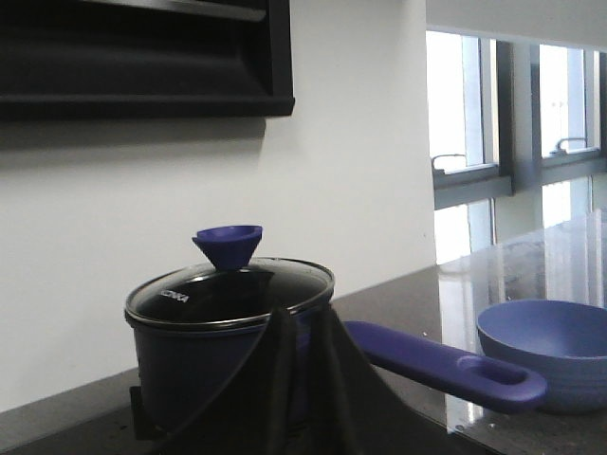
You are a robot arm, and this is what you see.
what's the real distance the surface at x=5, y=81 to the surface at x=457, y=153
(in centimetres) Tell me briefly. Looks like 137.6 cm.
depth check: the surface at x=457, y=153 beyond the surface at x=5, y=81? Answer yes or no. yes
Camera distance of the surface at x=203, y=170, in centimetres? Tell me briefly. Maybe 63.1 cm.
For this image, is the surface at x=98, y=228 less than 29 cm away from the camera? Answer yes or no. no
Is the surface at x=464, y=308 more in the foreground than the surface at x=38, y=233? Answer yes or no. no
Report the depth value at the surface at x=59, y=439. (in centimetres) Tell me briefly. Estimated at 45.4 cm.
